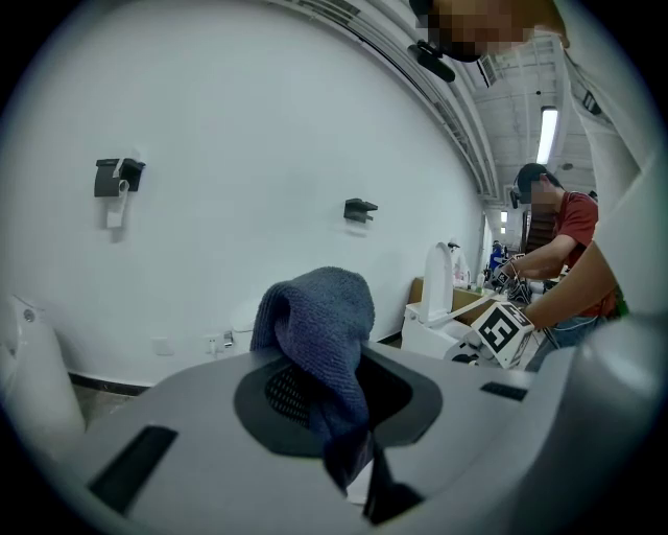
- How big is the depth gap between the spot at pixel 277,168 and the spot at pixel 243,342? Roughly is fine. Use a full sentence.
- The additional distance from the camera to the spot at pixel 277,168, beyond the spot at pixel 243,342, is 237 mm.
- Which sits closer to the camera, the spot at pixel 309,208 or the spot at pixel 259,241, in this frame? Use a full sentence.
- Comparing how far the spot at pixel 309,208 and the spot at pixel 259,241 are from the camera, the nearer is the spot at pixel 259,241.
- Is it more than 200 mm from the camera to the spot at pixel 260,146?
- Yes.
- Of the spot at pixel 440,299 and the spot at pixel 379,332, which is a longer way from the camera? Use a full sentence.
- Of the spot at pixel 440,299 and the spot at pixel 379,332, the camera is farther from the spot at pixel 379,332.
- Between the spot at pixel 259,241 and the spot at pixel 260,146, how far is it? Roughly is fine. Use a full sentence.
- The distance from the spot at pixel 260,146 to the spot at pixel 259,241 is 419 mm.
